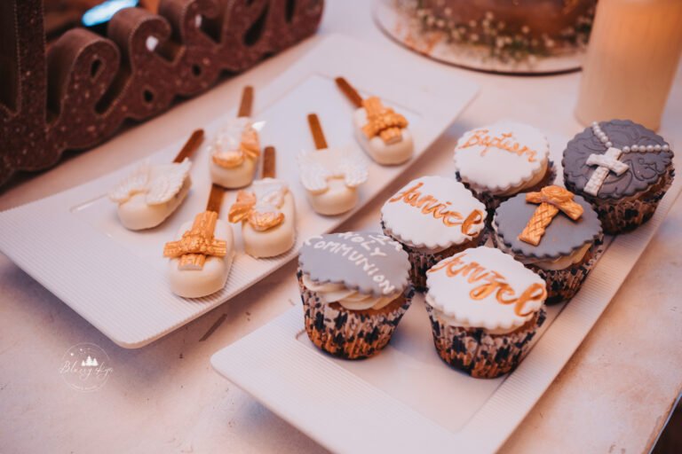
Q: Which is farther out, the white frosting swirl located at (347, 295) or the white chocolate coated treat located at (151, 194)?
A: The white chocolate coated treat.
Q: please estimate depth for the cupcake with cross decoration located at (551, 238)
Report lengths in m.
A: 0.616 m.
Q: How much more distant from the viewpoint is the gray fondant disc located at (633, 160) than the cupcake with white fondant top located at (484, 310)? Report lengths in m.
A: 0.091 m.
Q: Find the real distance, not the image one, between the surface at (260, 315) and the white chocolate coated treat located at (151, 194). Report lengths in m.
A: 0.114 m.
